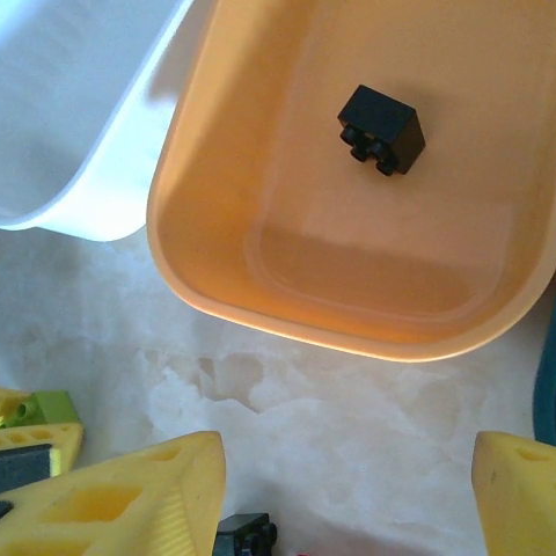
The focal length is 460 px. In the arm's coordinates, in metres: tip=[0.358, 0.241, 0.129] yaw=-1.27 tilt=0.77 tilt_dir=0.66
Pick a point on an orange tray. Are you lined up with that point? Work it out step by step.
Orange tray: pixel (283, 236)
Going straight down, the gripper lands at: (434, 428)
Offset right in the image ≈ -0.073 m
Offset up in the image ≈ 0.097 m
Image right, in the arm's axes = (cos(yaw), sin(yaw)) = (cos(-1.27), sin(-1.27)) = (0.296, -0.955)
Image up, in the arm's axes = (-sin(yaw), cos(yaw)) = (0.955, 0.296)
Move = offset right × image right + offset up × image up = -0.073 × (0.296, -0.955) + 0.097 × (0.955, 0.296) = (0.071, 0.098) m
New position = tip + move = (0.358, 0.241) + (0.071, 0.098) = (0.429, 0.339) m
Length of the move = √(0.071² + 0.098²) = 0.121 m
Lined up (within 0.02 m)? 0.121 ≥ 0.02, so no
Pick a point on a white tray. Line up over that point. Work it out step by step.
White tray: pixel (74, 110)
Going straight down, the gripper lands at: (434, 428)
Offset right in the image ≈ -0.235 m
Offset up in the image ≈ 0.209 m
Image right, in the arm's axes = (cos(yaw), sin(yaw)) = (cos(-1.27), sin(-1.27)) = (0.296, -0.955)
Image up, in the arm's axes = (-sin(yaw), cos(yaw)) = (0.955, 0.296)
Move = offset right × image right + offset up × image up = -0.235 × (0.296, -0.955) + 0.209 × (0.955, 0.296) = (0.130, 0.286) m
New position = tip + move = (0.358, 0.241) + (0.130, 0.286) = (0.488, 0.527) m
Length of the move = √(0.130² + 0.286²) = 0.314 m
Lined up before the move (within 0.02 m)? 0.314 ≥ 0.02, so no
